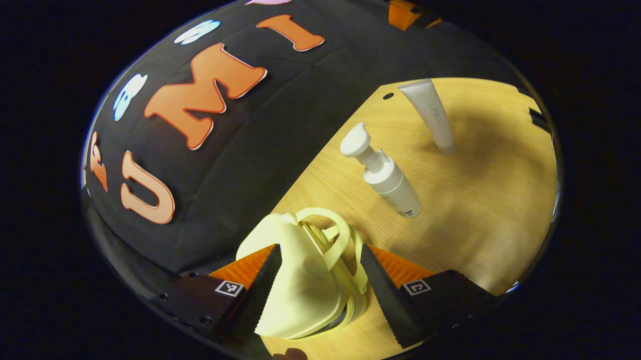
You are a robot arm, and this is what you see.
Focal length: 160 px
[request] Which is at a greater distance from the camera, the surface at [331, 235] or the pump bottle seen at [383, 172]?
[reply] The surface at [331, 235].
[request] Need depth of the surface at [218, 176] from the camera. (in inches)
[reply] Roughly 20.5 in.
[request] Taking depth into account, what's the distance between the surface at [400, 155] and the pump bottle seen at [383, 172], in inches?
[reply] Roughly 8.8 in.
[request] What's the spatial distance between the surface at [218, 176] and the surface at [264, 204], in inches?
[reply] Roughly 9.6 in.
